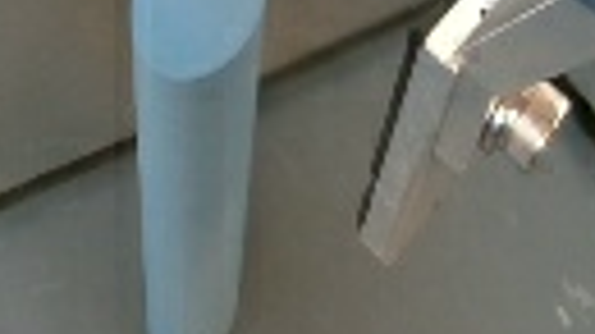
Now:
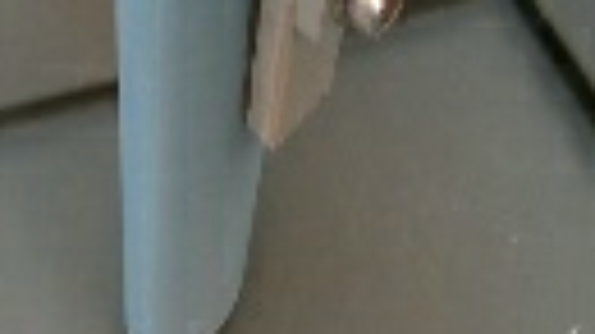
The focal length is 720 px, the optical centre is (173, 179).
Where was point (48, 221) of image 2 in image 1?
[106, 266]
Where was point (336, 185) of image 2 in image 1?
[353, 192]
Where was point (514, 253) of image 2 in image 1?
[512, 229]
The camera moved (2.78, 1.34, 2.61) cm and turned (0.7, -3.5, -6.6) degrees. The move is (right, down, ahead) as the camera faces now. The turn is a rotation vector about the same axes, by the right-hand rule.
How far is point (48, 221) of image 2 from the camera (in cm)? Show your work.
Match in image 1: (106, 266)
Lens distortion: small, but non-square pixels can throw off triangulation
Depth by eye ~ 21.9 cm
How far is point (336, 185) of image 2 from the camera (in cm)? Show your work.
Match in image 1: (353, 192)
Lens distortion: small
Corrected for the turn = (353, 192) rotated by (-0.7, 3.5, 6.6) degrees = (397, 225)
Shift in x = 397 - 336 = 61 px
Pixels from centre = 397 - 173 = 224 px
Depth = (focal length * move right - pixels from centre * move ahead) / shift = (720 * 2.78 - 224 * 2.61) / 61 = (2001.6 - 584.64) / 61 = 1416.96 / 61 = 23.2 cm
